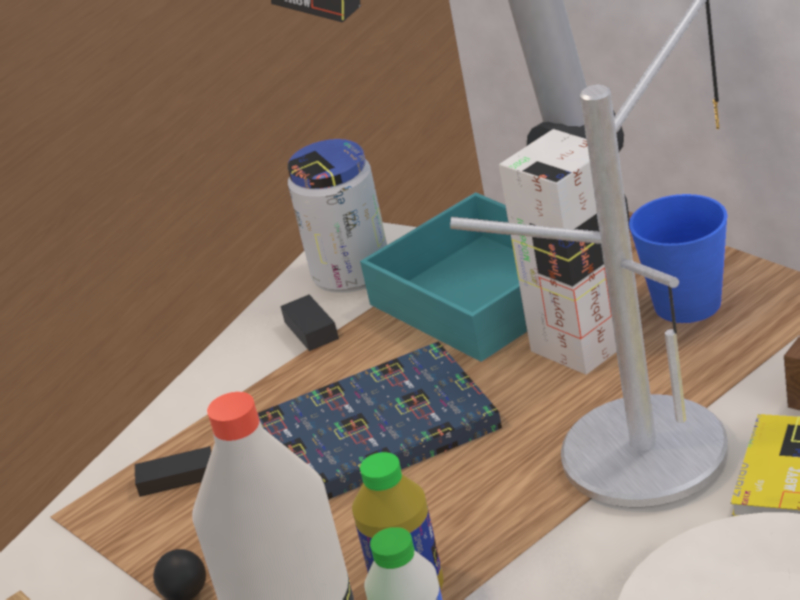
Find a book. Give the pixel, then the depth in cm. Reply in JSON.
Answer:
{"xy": [383, 416], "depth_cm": 156.9}

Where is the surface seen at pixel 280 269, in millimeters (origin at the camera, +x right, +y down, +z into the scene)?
(-231, -59, 3422)

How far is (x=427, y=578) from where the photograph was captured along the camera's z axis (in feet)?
4.172

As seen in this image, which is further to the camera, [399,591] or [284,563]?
[399,591]

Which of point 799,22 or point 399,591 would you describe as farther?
point 799,22

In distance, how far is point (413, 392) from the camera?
5.219 feet

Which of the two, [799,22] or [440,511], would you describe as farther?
[799,22]

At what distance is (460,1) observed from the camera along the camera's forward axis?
207.8 cm

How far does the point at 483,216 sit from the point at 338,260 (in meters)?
0.159

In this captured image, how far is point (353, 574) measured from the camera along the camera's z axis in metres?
1.429

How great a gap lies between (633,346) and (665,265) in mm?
201

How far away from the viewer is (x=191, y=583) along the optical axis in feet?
4.647

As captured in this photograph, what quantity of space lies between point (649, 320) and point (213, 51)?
2.860m

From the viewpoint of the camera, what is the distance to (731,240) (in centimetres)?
207.4

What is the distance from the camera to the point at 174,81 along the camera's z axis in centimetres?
424.7

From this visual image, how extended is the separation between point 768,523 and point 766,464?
3.05 inches

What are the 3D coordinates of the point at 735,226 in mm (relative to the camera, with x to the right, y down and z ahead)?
(390, -85, 2059)

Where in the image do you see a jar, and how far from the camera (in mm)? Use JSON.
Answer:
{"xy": [335, 211], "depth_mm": 1738}

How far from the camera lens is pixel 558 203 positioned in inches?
59.12
